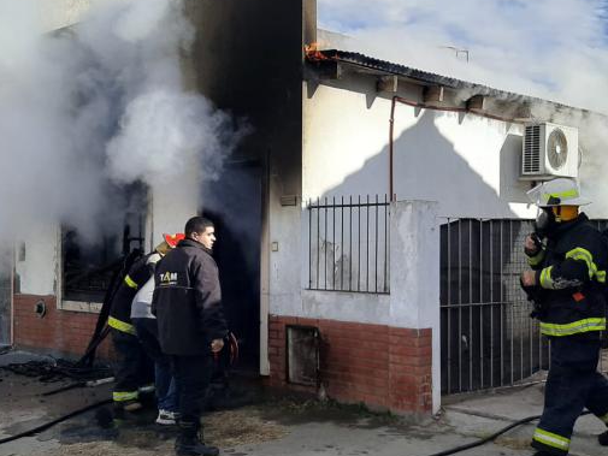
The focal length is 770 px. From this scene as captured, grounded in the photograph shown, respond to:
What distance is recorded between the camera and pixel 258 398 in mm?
7608

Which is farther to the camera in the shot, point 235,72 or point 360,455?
point 235,72

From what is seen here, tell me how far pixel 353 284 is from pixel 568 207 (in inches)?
114

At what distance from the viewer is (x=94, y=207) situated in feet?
33.1

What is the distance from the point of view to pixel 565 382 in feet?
16.6

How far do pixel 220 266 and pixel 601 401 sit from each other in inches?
186

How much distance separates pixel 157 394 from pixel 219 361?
1299 millimetres

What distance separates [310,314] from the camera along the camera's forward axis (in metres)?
7.42

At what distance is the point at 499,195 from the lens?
10.3 meters

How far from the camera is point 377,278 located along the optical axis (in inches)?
291

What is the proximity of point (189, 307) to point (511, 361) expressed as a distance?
3.60m

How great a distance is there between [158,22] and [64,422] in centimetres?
445

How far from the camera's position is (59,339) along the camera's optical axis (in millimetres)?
10530

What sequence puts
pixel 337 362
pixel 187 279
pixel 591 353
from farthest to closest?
pixel 337 362 > pixel 187 279 > pixel 591 353

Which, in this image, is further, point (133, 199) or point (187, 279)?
point (133, 199)

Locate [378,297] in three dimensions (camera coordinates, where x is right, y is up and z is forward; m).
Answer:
(0.67, -0.62, 6.79)

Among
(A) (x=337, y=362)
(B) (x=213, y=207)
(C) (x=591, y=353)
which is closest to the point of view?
(C) (x=591, y=353)

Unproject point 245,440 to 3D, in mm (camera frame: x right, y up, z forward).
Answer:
(-470, -1709, 6180)

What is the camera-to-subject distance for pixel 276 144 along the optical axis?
7.80 m

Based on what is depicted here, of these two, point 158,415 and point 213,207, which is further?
point 213,207

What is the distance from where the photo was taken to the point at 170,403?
21.8 feet

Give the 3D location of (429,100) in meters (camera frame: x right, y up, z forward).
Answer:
(1.48, 1.51, 9.01)

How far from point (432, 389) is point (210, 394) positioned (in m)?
2.37
